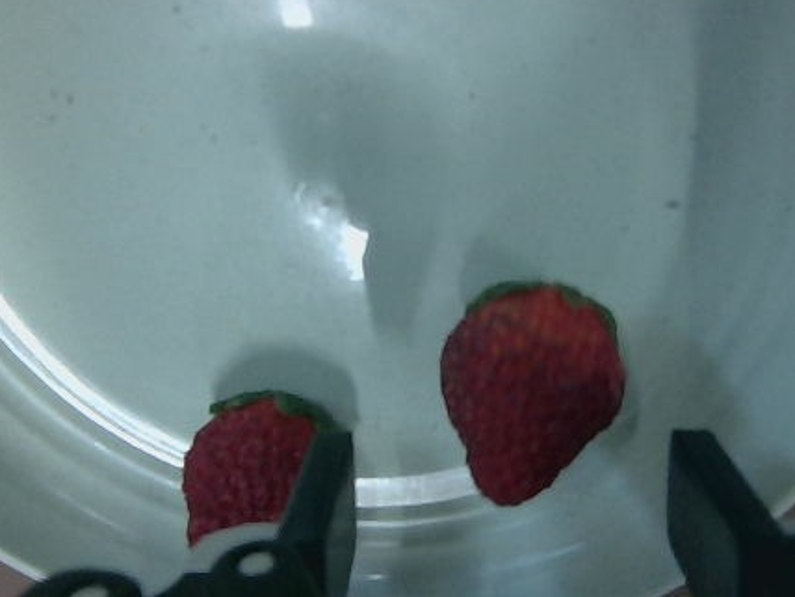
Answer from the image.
Query: in the frame, does the plate at <216, 103> sit left or right of the strawberry at <534, 374>?
[a] left
[b] right
Result: a
Query: Please state whether the strawberry at <534, 374> is down or up from the plate at <216, 103> in the image frame.
[a] down
[b] up
Result: a
